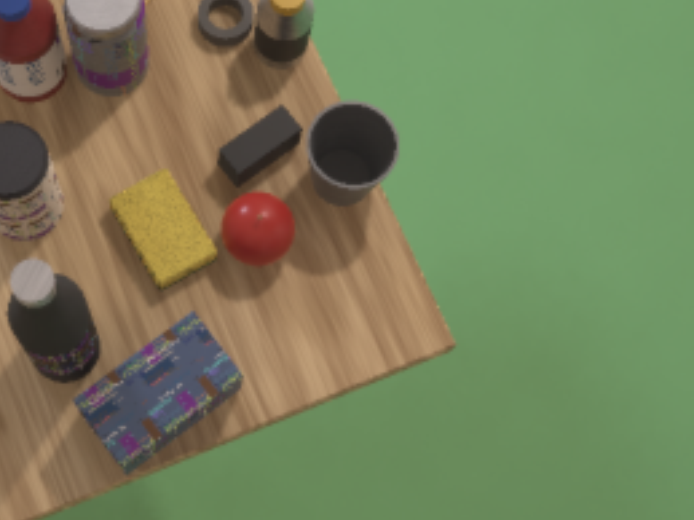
Operator: Give me the depth of the bottle at x=22, y=41.
[a] 102.2 centimeters
[b] 50.1 centimeters
Robot: [a] 102.2 centimeters
Operator: Relative to the camera, is the box at x=159, y=392 farther off than the spot at pixel x=446, y=49?
[a] Yes
[b] No
Robot: [b] No
Operator: Hey, which is nearer the camera, the spot at pixel x=271, y=36 or the spot at pixel x=483, y=197?
[a] the spot at pixel x=271, y=36
[b] the spot at pixel x=483, y=197
Robot: [a] the spot at pixel x=271, y=36
